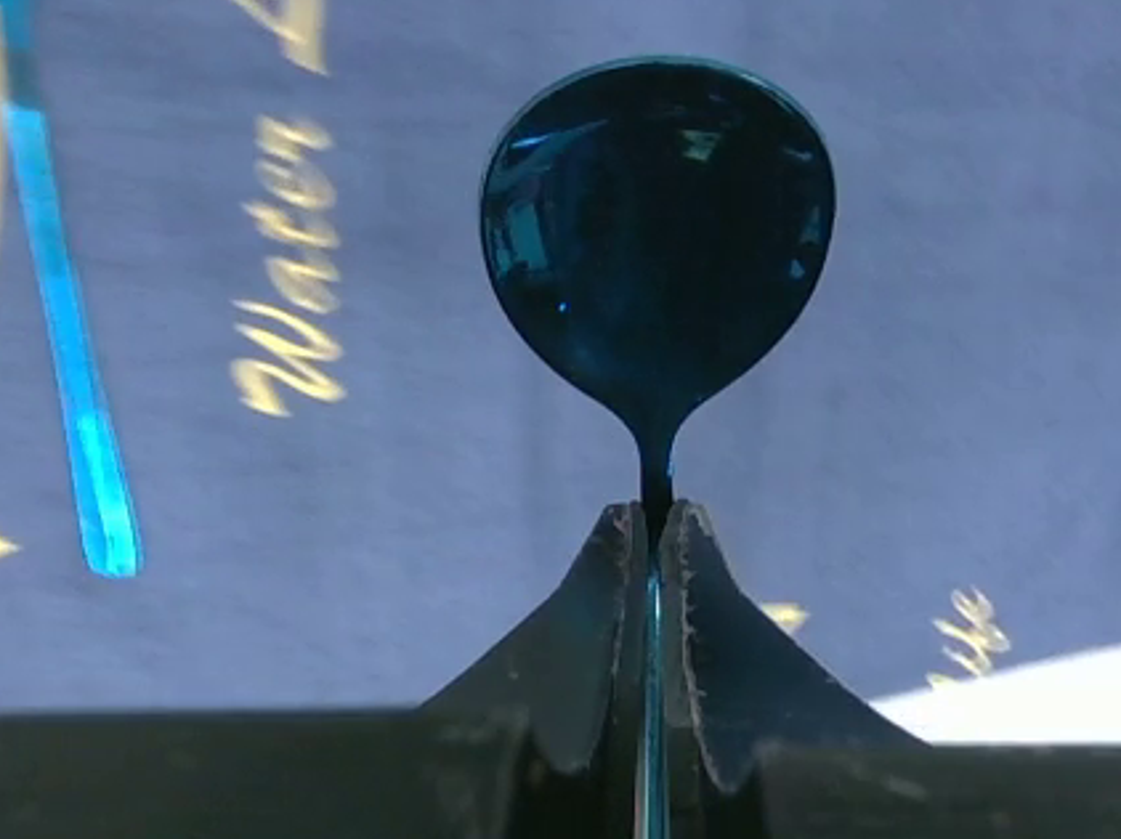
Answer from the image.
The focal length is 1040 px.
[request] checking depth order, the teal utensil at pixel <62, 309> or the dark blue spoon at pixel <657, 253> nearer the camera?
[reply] dark blue spoon
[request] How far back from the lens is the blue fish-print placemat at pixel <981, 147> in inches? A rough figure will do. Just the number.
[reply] 14
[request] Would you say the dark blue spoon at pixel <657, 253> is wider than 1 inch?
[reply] yes
